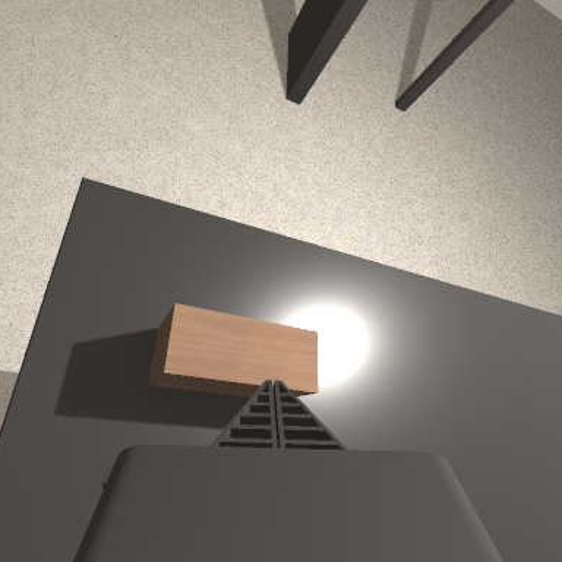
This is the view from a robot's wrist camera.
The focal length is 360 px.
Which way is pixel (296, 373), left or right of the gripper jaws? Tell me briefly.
Measured against the claw, pixel (296, 373) lies right.
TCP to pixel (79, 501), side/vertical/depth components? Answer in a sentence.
Your fingertips get to pixel (79, 501) if you move the hand 13.8 cm left, 14.1 cm down and 4.1 cm forward.
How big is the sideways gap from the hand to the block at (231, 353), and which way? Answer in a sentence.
The left/right displacement of the block at (231, 353) relative to the tool tip is 2.7 cm left.
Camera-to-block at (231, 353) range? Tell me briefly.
The depth of the block at (231, 353) is 27.9 cm.
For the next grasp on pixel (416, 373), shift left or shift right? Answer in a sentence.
To bring the tool in line with pixel (416, 373), nudge it right.
